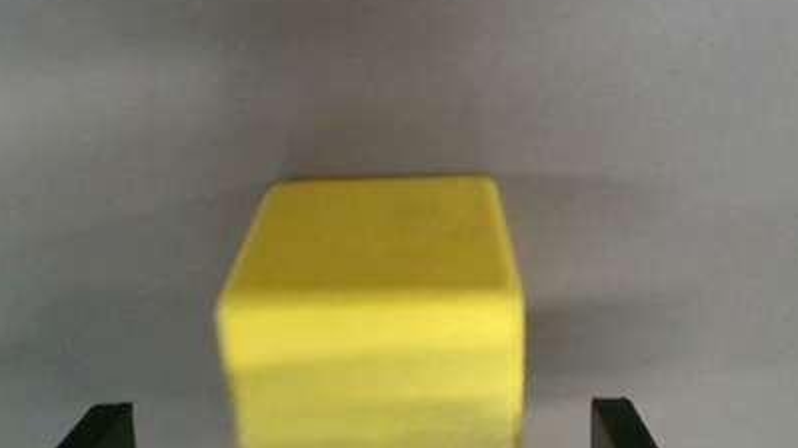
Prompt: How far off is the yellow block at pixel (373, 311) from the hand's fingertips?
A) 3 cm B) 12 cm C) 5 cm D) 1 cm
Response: C) 5 cm

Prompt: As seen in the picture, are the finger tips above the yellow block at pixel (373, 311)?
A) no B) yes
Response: A) no

